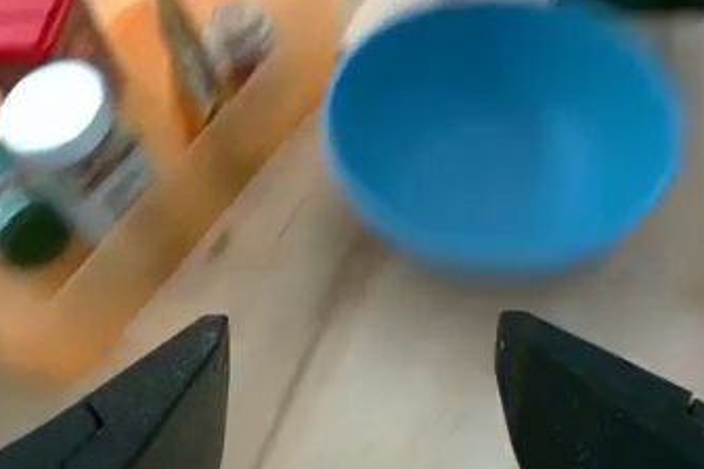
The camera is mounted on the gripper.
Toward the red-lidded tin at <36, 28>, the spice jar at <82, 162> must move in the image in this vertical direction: up.
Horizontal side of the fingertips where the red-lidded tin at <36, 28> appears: left
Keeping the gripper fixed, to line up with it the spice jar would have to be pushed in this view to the right.
